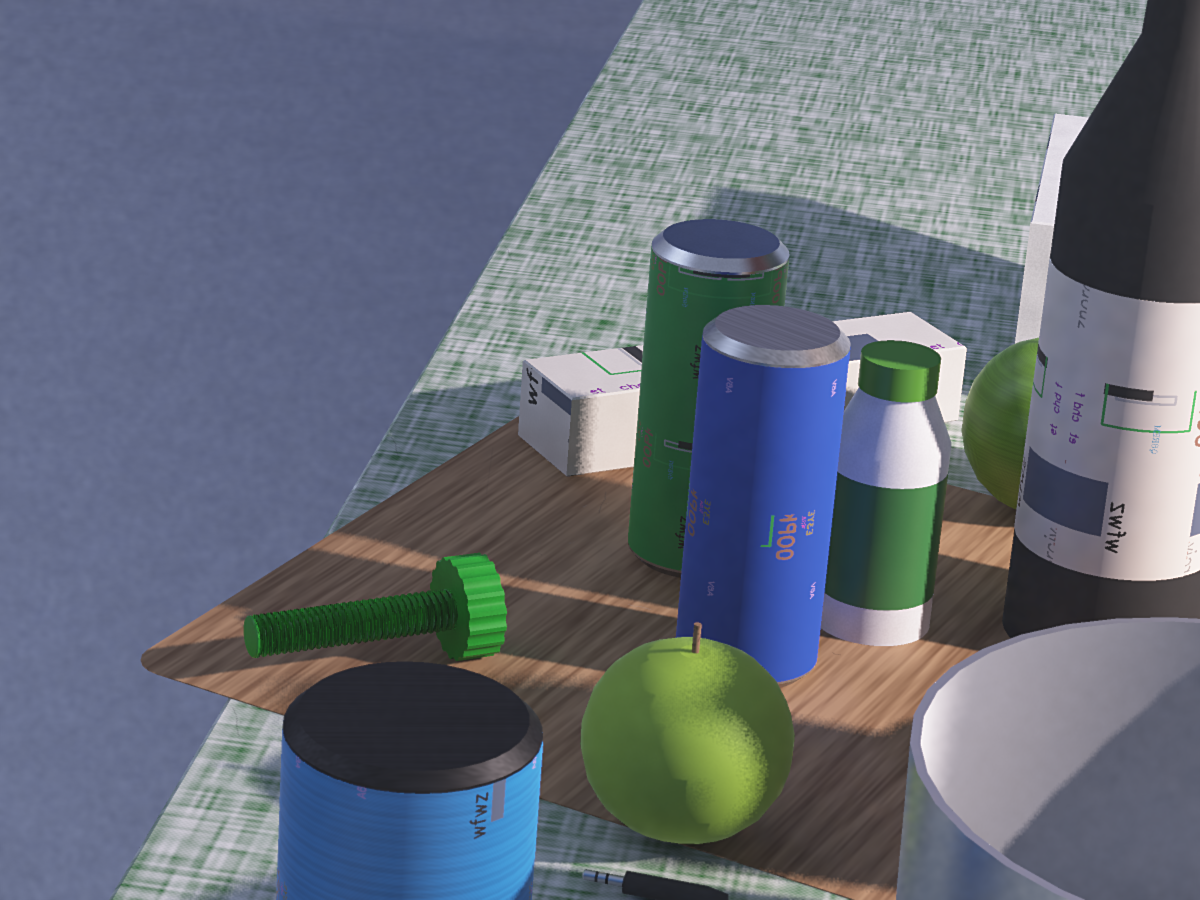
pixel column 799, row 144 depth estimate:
180.9 centimeters
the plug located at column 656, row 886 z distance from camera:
104.4 centimeters
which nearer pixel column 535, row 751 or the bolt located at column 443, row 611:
pixel column 535, row 751
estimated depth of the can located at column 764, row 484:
115.2 centimeters
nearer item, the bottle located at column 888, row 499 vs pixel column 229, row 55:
the bottle located at column 888, row 499
